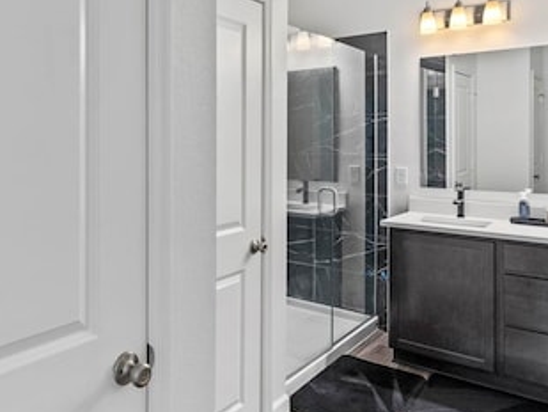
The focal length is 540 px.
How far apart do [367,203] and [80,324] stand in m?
2.95

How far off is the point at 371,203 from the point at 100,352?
292 cm

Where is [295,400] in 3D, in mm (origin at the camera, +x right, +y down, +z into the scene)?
(91, 972, 2908)

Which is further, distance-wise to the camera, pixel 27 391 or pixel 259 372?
pixel 259 372

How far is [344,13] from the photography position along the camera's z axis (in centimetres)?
381

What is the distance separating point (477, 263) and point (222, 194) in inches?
62.2

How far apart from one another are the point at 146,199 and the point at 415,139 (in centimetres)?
284

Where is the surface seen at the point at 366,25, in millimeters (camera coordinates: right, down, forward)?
(629, -1253, 3748)

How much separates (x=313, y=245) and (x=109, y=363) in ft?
7.54

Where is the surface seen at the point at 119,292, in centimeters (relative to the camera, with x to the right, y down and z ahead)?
(-31, 17, 109)

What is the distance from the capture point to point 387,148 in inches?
148

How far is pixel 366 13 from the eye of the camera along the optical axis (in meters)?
3.73

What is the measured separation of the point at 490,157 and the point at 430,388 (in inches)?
54.7

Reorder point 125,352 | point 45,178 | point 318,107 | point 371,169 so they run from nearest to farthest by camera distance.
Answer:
point 45,178, point 125,352, point 318,107, point 371,169

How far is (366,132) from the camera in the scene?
12.3ft

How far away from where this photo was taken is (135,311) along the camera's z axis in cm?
113

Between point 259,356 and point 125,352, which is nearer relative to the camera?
point 125,352

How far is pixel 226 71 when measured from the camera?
2.15m

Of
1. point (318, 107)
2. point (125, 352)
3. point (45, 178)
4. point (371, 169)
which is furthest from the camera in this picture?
point (371, 169)

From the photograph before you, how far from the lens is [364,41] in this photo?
3784mm

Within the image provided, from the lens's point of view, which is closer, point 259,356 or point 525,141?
point 259,356

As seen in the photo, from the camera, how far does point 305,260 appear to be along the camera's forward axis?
3244mm

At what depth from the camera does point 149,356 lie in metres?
1.17
